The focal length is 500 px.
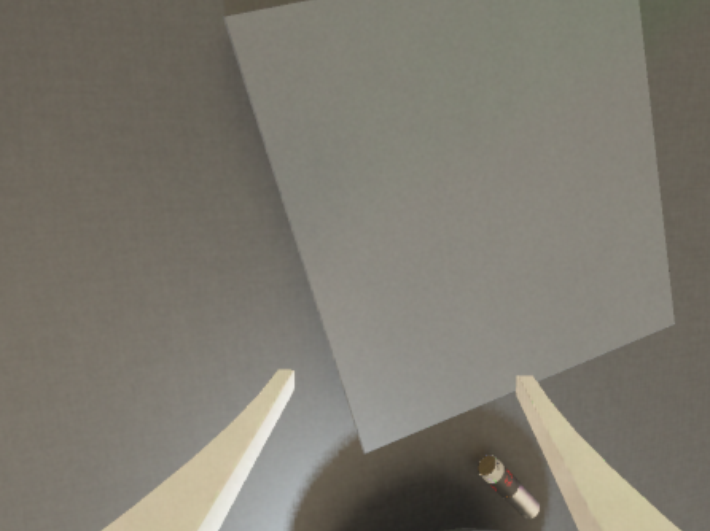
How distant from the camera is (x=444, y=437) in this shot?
30.3cm

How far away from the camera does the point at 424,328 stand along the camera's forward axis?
238 millimetres

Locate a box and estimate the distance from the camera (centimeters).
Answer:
[465,175], 22.3 centimeters

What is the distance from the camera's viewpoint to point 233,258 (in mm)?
254

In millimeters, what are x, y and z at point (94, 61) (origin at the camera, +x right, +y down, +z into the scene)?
(-109, -88, 224)

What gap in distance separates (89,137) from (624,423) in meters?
0.36

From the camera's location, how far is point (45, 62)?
22.1 cm

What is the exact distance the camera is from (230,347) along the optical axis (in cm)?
26.6

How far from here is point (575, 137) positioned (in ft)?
0.74

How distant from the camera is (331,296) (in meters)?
0.23

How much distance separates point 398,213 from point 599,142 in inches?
4.27

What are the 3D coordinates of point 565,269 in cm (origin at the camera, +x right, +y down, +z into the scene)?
(11.0, 0.2, 24.4)

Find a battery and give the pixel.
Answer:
(508,487)

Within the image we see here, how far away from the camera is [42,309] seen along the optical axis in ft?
0.81
